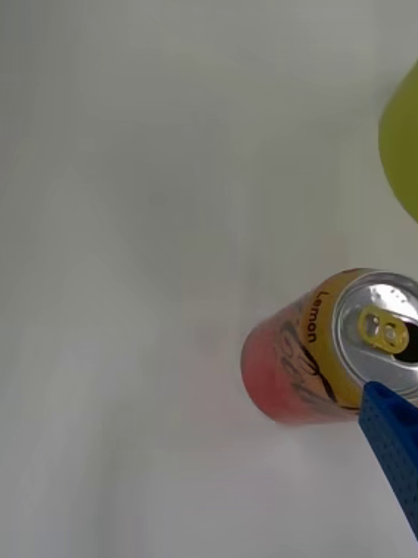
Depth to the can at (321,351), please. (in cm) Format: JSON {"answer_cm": 25.0}
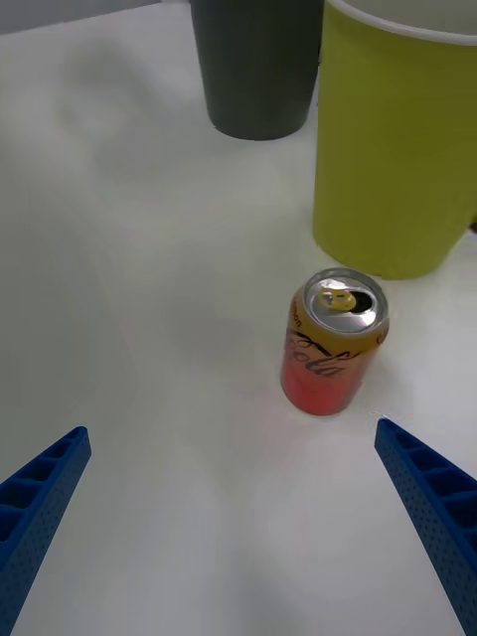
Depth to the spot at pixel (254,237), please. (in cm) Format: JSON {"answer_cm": 47.2}
